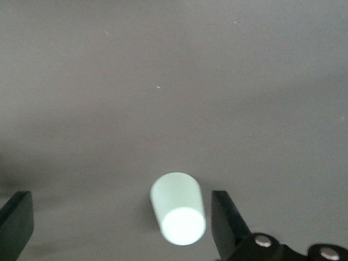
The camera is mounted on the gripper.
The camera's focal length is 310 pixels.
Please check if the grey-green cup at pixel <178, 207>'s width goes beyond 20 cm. Nope.
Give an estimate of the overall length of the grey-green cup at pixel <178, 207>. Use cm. About 10.5 cm.
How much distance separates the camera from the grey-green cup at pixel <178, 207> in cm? About 39.1 cm.
